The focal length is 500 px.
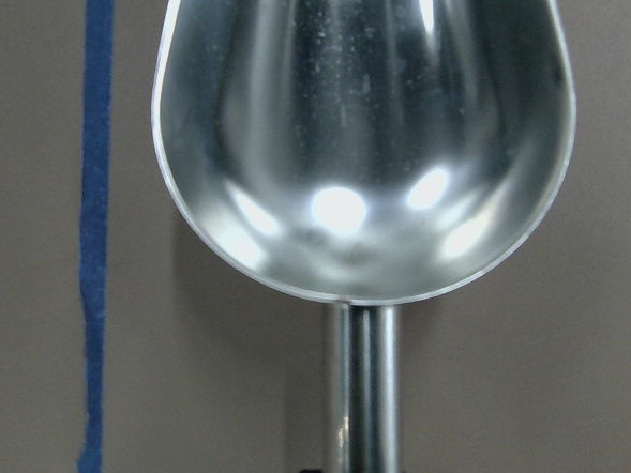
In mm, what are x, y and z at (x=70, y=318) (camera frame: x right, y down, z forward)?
(-89, 30, 179)

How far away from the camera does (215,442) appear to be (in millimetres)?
185

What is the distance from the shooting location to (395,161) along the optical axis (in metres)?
0.156

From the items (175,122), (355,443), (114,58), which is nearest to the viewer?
(355,443)

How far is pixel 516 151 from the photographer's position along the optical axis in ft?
0.503

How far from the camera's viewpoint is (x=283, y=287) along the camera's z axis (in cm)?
13.4

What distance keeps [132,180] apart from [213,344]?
0.067m

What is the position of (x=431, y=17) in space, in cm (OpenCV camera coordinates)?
(3.7, -7.0, 15.9)

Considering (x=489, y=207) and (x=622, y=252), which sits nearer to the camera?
(x=489, y=207)

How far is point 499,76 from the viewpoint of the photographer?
6.21 inches

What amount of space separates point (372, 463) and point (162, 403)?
0.304ft

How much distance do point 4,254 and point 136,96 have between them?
0.242 feet

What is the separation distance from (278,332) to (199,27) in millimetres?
107

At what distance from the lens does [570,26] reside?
18.2cm

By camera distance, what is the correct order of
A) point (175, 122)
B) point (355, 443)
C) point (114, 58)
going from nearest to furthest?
1. point (355, 443)
2. point (175, 122)
3. point (114, 58)

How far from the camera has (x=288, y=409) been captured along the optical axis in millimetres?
186

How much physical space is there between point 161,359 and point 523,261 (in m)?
0.139

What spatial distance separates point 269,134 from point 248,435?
11.1 cm

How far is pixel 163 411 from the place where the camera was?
183mm

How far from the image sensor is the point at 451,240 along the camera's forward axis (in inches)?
5.80

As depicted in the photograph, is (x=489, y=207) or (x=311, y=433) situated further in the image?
(x=311, y=433)

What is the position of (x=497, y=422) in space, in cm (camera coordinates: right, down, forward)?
(7.0, 7.1, 19.0)
